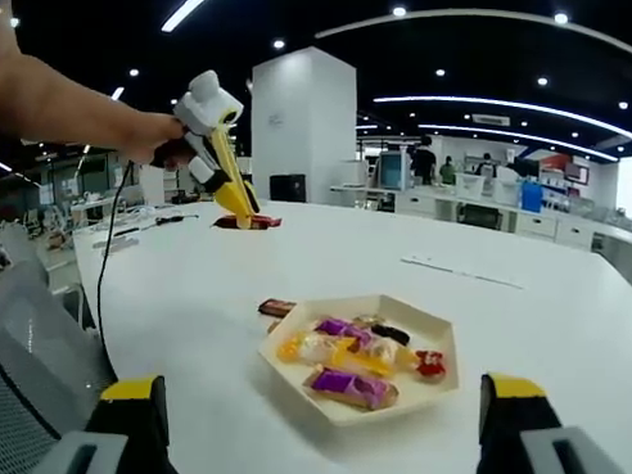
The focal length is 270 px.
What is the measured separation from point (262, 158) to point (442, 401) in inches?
138.79

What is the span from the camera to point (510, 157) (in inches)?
203.79

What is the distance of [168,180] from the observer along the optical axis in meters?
6.208

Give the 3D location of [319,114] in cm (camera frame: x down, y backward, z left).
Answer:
(-146.7, -300.6, -2.9)

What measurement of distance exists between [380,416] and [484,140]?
23.350 feet

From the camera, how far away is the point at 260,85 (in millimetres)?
3246

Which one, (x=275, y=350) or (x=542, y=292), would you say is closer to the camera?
(x=275, y=350)

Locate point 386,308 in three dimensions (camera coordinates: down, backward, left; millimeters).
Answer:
(98, -351, -96)

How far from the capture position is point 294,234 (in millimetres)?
845

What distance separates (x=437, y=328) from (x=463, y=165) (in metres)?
6.355

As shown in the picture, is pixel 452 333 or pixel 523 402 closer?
pixel 523 402

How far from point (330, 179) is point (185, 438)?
3305 millimetres

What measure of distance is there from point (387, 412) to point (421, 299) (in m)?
0.270

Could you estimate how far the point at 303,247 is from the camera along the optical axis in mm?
710

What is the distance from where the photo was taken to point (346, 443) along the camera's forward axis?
0.169 m

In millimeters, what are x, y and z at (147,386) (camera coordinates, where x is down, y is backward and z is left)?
(57, -79, 68)

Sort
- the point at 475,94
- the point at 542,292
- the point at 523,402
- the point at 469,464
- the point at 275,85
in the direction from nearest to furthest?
the point at 523,402 → the point at 469,464 → the point at 542,292 → the point at 275,85 → the point at 475,94

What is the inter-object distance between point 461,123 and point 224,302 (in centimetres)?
659.9

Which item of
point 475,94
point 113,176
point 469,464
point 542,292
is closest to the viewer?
point 469,464

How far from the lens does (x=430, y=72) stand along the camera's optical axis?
11.660ft

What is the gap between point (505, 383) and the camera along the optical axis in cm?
7.1

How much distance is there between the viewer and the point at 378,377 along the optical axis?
0.711ft

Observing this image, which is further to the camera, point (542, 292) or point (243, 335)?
point (542, 292)
